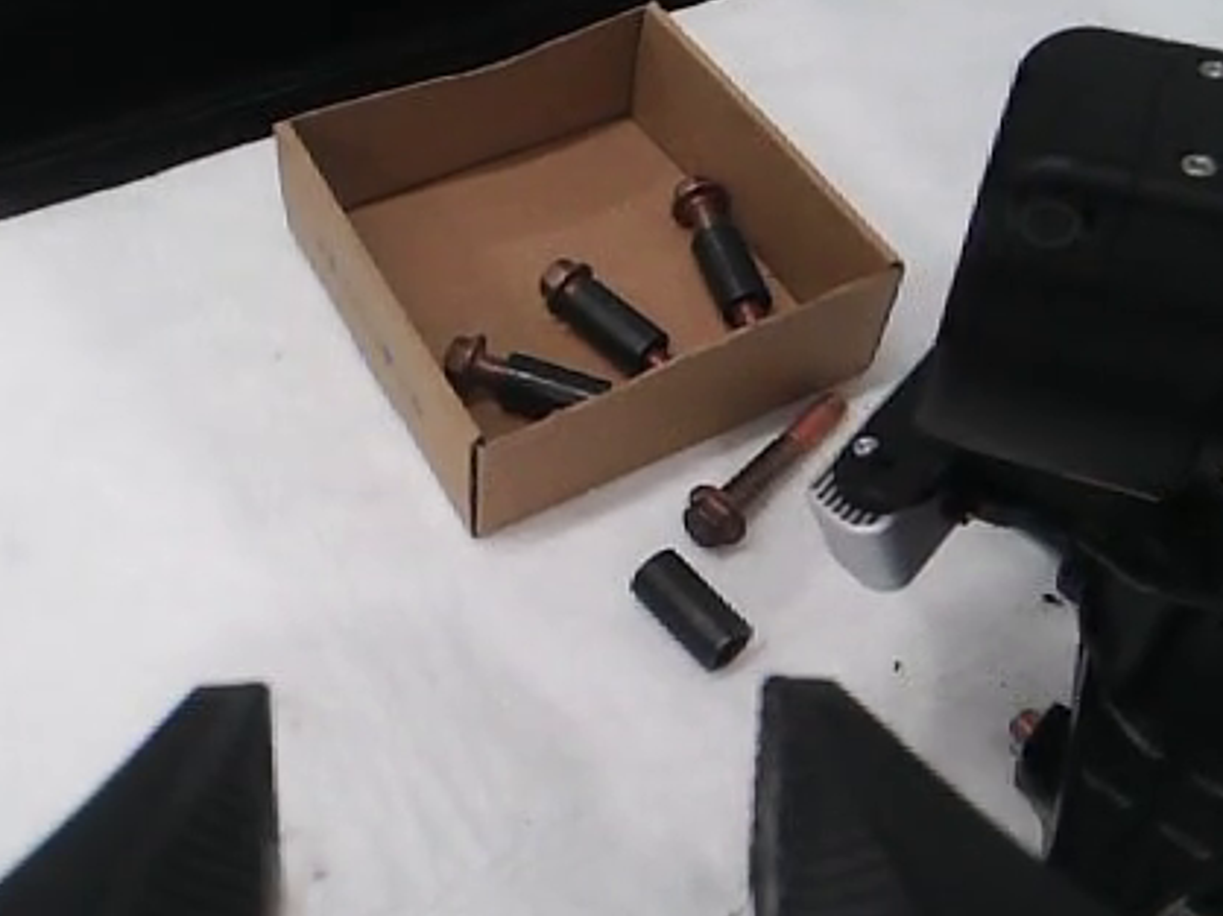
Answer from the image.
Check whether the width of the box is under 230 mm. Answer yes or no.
Yes.
